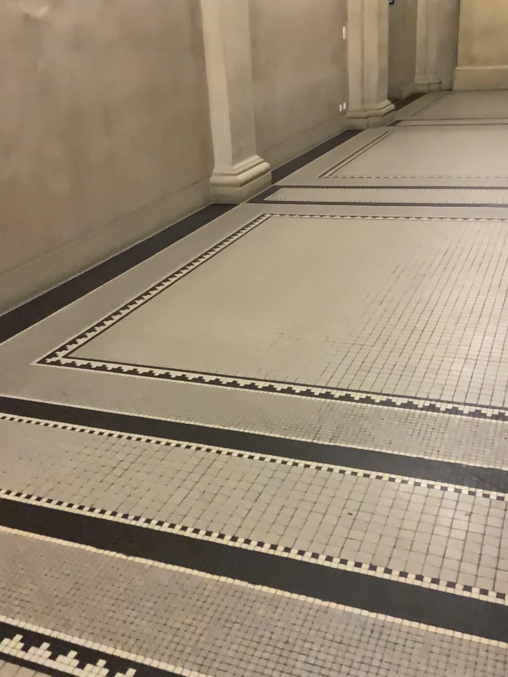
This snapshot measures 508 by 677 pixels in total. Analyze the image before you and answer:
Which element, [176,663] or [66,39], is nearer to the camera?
[176,663]

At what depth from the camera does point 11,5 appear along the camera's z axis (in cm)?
377

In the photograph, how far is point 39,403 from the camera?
2921 millimetres

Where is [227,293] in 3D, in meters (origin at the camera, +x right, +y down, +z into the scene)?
(-0.14, -0.25, 4.01)

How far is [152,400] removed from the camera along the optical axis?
2.90m

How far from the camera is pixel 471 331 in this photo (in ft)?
10.8

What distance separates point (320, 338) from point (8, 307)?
5.79 feet

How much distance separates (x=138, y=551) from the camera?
203 cm

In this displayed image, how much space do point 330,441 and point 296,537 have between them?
53 centimetres

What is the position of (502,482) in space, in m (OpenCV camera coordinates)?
(0.75, 0.44, 2.21)

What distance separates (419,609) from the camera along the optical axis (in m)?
1.75

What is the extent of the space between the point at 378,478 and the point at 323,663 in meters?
0.76

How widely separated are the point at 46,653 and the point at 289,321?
2.16 meters

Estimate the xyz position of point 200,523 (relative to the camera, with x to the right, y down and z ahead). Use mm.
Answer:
(-158, 546, 2132)

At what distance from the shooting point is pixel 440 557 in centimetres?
192

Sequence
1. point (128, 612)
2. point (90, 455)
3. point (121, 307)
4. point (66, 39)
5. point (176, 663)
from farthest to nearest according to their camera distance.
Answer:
point (66, 39) > point (121, 307) > point (90, 455) > point (128, 612) > point (176, 663)

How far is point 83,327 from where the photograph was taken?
3.67 metres

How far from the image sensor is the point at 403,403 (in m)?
2.72

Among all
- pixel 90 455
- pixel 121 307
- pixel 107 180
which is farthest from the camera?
pixel 107 180

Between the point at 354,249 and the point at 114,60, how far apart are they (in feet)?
6.40

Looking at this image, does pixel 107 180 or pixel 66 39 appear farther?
pixel 107 180

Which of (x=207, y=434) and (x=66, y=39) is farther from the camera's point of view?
(x=66, y=39)

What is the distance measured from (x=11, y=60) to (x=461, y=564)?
3.32 m
